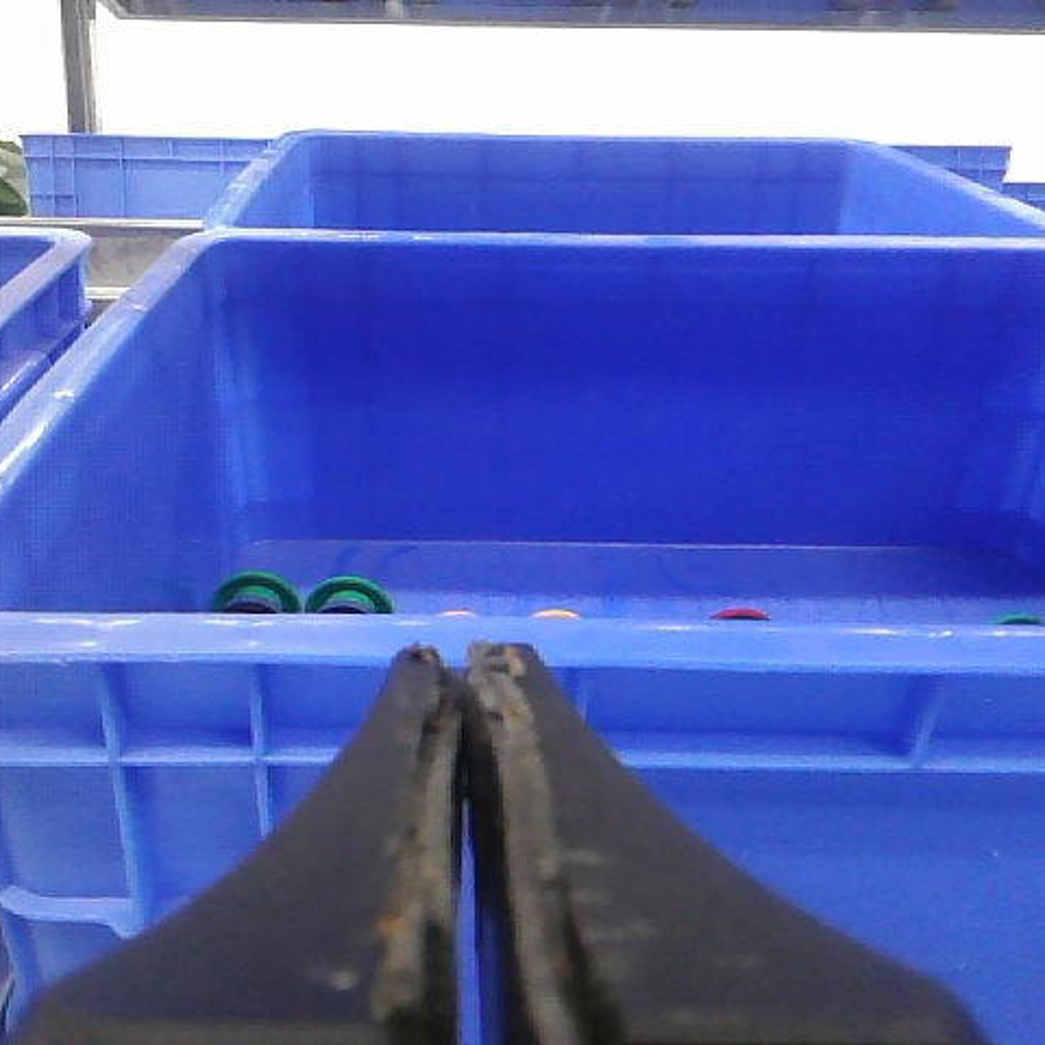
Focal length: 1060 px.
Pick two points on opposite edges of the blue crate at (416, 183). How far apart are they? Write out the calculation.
True size ≈ 42.7 cm
Edges: (238, 180), (987, 191)
Size in pixels = √((987 - 238)² + (191 - 180)²) = 749 px
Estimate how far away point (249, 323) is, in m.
0.493
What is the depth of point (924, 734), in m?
0.217
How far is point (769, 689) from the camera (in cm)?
21.3
